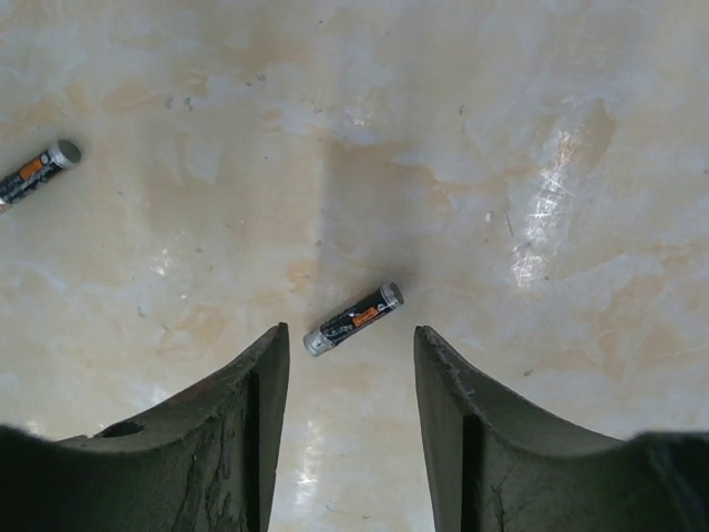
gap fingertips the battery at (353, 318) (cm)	3
